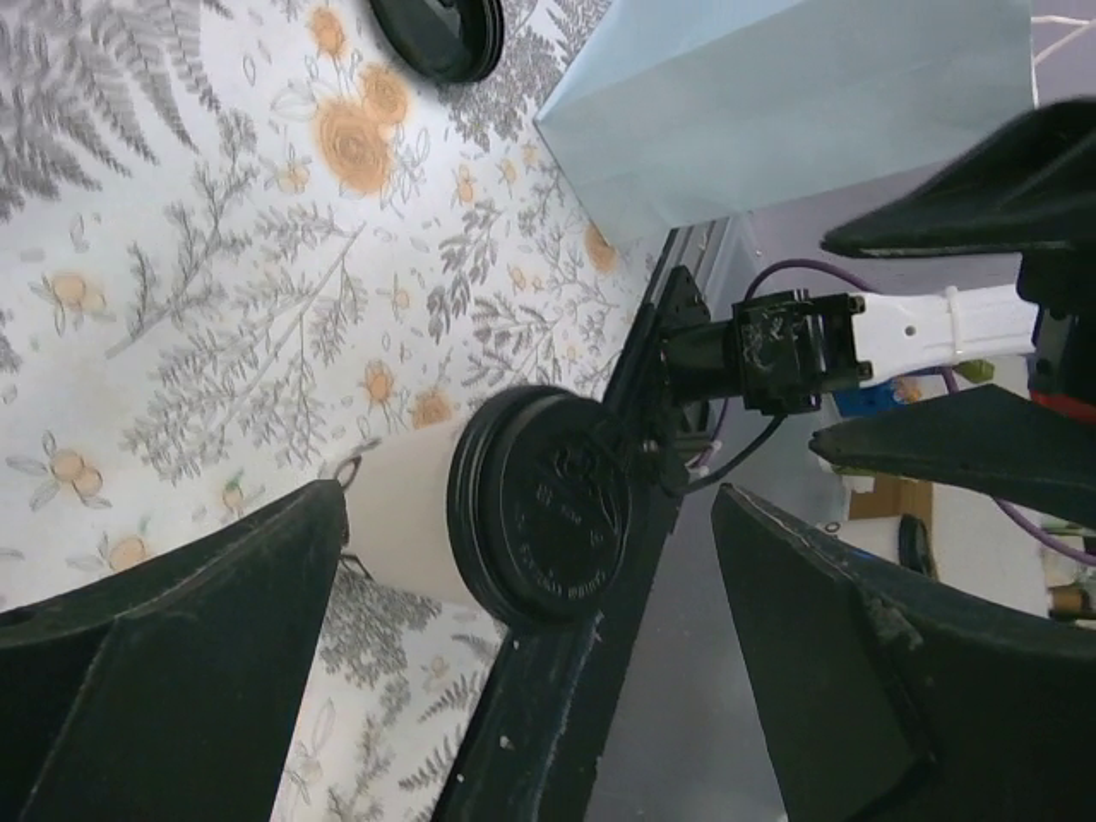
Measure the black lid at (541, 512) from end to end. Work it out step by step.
True size: about 8.1 cm
Endpoints: (541, 387), (541, 625)
Size in the image = 625 - 387 = 238 px
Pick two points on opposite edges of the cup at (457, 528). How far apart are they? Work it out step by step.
True size: about 11.5 cm
Endpoints: (353, 557), (629, 481)
Size in the image = sqrt((629 - 353)^2 + (557 - 481)^2) = 286 px
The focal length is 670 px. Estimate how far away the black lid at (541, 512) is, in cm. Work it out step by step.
Depth = focal length * true size / size in the image = 670 * 8.1 / 238 = 22.8 cm
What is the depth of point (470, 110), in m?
0.40
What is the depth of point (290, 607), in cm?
11.9
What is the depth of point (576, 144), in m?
0.45
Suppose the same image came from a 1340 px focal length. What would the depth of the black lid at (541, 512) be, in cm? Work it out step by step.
Depth = focal length * true size / size in the image = 1340 * 8.1 / 238 = 45.6 cm
